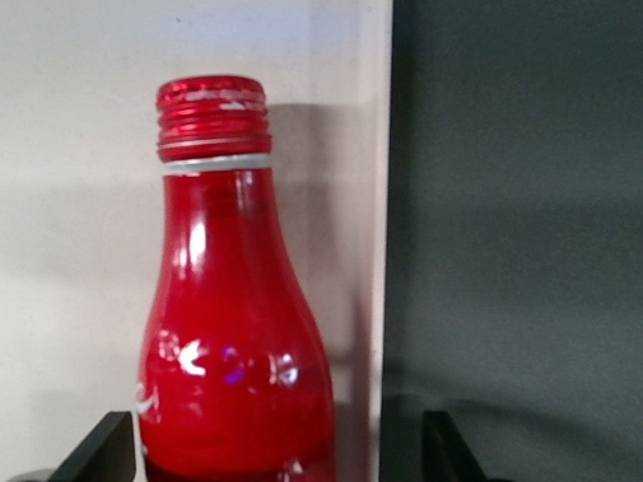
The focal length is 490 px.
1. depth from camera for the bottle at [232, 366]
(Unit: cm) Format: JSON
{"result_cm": 11.6}
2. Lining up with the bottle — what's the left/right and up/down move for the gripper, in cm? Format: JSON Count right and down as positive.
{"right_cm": -0.7, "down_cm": -3.1}
